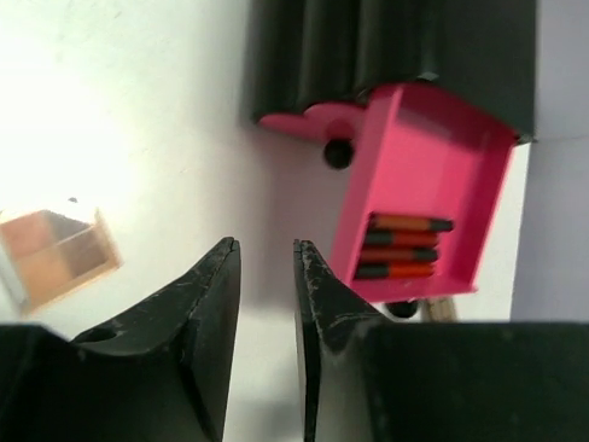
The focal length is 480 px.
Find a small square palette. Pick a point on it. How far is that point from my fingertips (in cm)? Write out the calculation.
Where the fingertips would meet: pixel (265, 250), depth ≈ 14.9 cm
Small square palette: pixel (48, 251), depth ≈ 31.2 cm
Ahead = object depth - fingertip depth = 31.2 - 14.9 = 16.3 cm
Right of the fingertips ≈ -15.0 cm
Down from the fingertips ≈ 2.0 cm
Total distance = √(ahead² + right² + down²) = √(16.3² + (-15.0)² + 2.0²) = 22.2 cm
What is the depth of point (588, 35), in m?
0.597
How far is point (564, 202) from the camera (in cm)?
80.8
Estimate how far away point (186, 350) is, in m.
0.080
